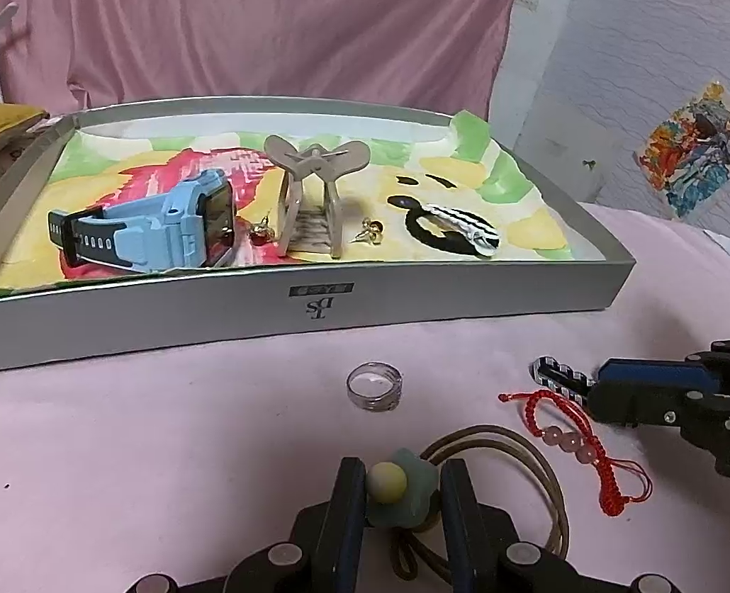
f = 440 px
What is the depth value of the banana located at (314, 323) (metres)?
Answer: Not in frame
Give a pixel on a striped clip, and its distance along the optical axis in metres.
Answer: (458, 220), 0.260 metres
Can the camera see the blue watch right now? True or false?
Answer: True
